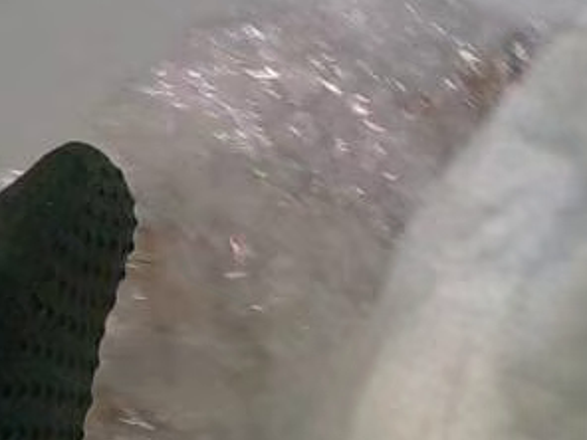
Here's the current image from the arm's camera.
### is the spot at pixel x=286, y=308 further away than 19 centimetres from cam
No.

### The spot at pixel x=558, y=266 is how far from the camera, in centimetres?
Maybe 12.0 centimetres.

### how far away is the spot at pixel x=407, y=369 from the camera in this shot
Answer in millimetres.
Its depth is about 124 millimetres.

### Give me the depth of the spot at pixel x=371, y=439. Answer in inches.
Roughly 4.8 inches from the viewpoint.

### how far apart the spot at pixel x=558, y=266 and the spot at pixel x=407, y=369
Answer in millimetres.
Around 27 millimetres, point to point.

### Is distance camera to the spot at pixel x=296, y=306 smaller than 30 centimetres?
Yes.

